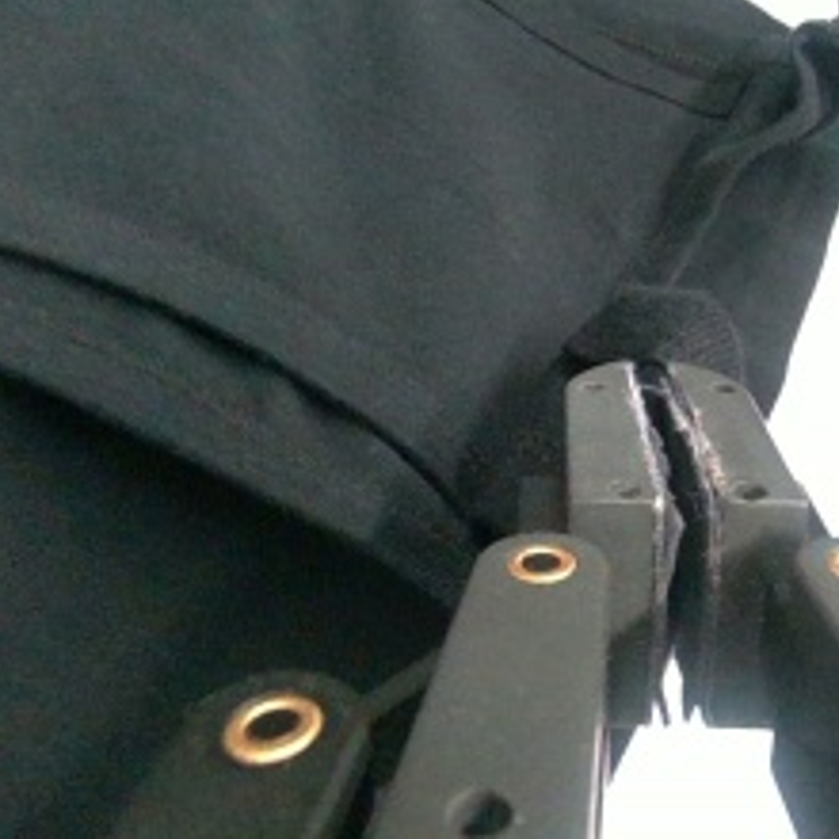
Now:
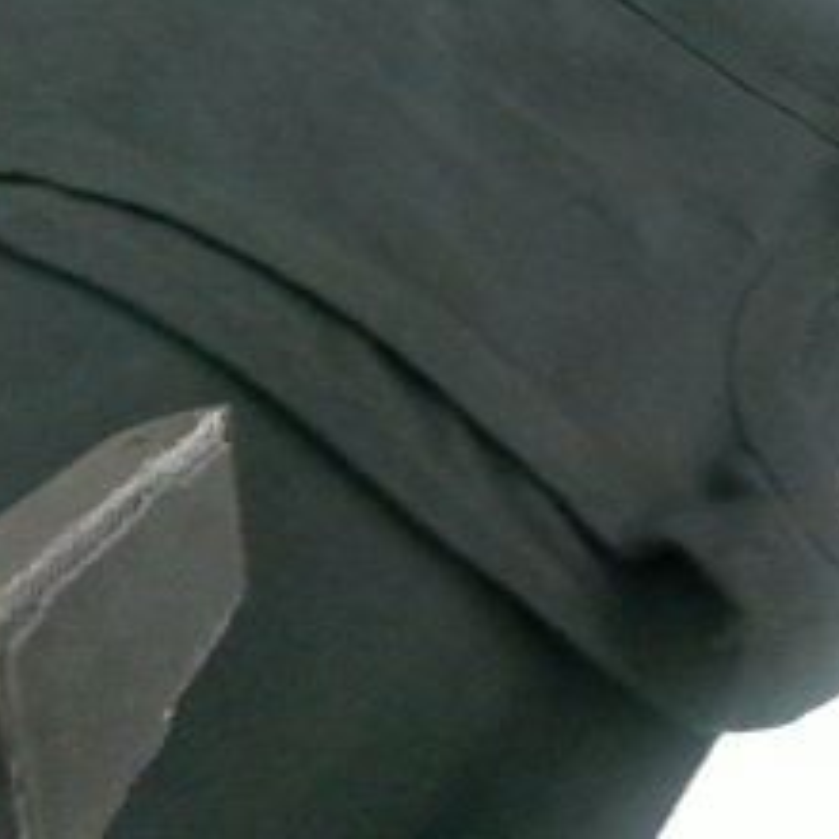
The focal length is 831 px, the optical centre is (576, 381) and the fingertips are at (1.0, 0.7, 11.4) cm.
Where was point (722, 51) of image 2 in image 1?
[580, 33]
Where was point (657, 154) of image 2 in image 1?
[516, 142]
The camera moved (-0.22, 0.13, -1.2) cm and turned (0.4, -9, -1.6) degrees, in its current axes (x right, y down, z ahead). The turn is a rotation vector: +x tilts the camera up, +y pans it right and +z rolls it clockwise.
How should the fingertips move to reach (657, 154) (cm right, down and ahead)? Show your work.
Match in image 1: (516, 142)
Lens distortion: small
Corrected for the turn = (516, 142) rotated by (-0.4, 9, 1.6) degrees = (653, 148)
Parallax in y = 148 − 154 = -6 px, too small to triangulate
Depth by eye ≈ 23.8 cm
Right of the camera = (x − centre x) × depth / focal length = (657 − 576) × 23.8 / 831 = 2.3 cm
Down from the camera = (y − centre y) × depth / focal length = (154 − 381) × 23.8 / 831 = -6.5 cm
From the fingertips = (right, down, depth) − fingertips = (2.3, -6.5, 23.8) − (1.0, 0.7, 11.4) = (1.3, -7.2, 12.4) cm
If I closed now, would that point be between the fingertips? no
